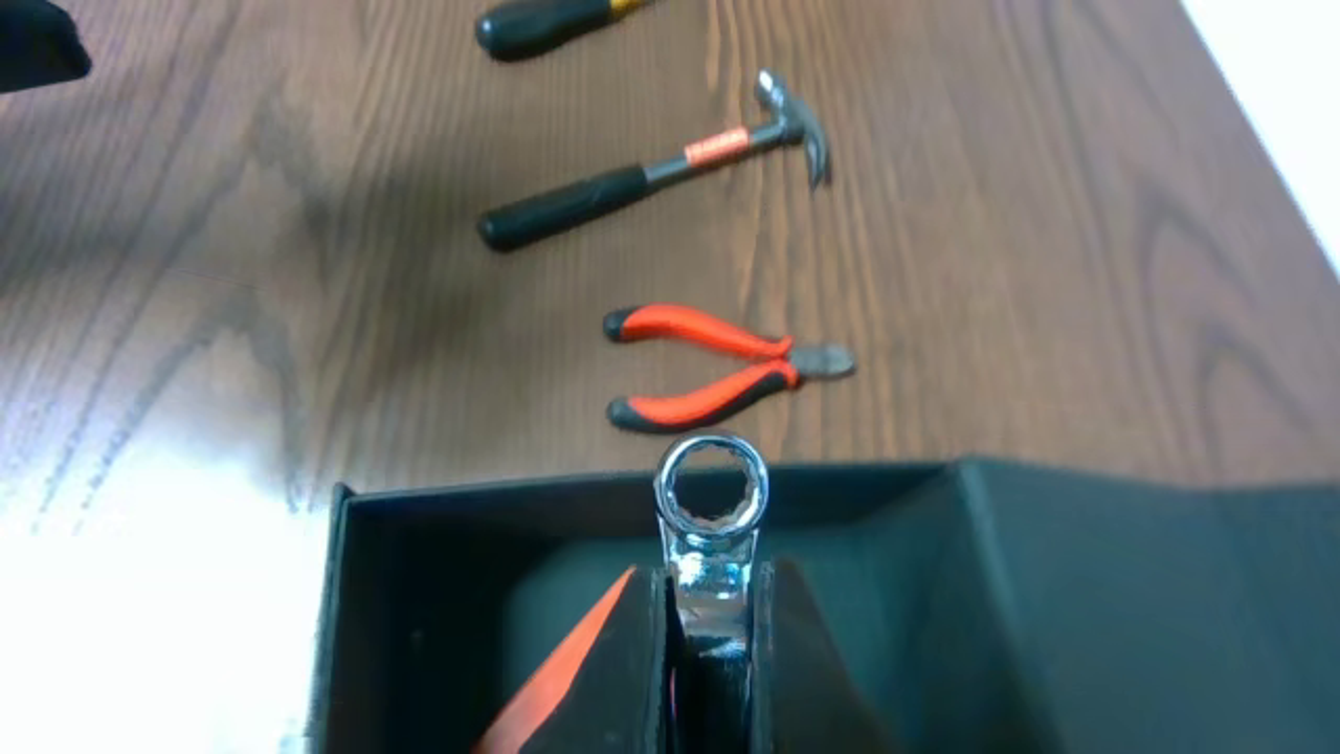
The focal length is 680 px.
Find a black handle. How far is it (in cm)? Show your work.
Location: (541, 216)
Edges: (482, 236), (645, 182)
Span in the image = sqrt((645 - 482)^2 + (236 - 182)^2) = 172 px
Real span: about 8.0 cm
Distance = focal length * real span / span in the image = 680 * 8.0 / 172 = 31.6 cm
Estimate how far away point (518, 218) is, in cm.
30.2
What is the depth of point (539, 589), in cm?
24.6
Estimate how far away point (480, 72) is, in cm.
34.8
